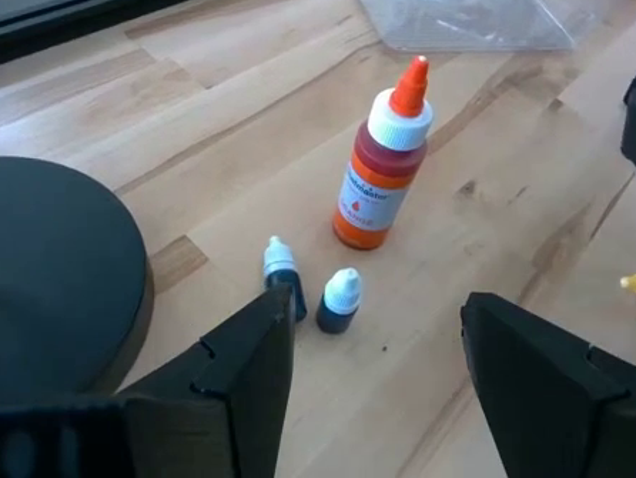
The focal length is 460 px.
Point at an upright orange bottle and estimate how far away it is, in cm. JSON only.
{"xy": [381, 171], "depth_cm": 23.9}
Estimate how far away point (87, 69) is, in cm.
33.5
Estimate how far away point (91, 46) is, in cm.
34.8
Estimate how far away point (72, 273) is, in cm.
22.3
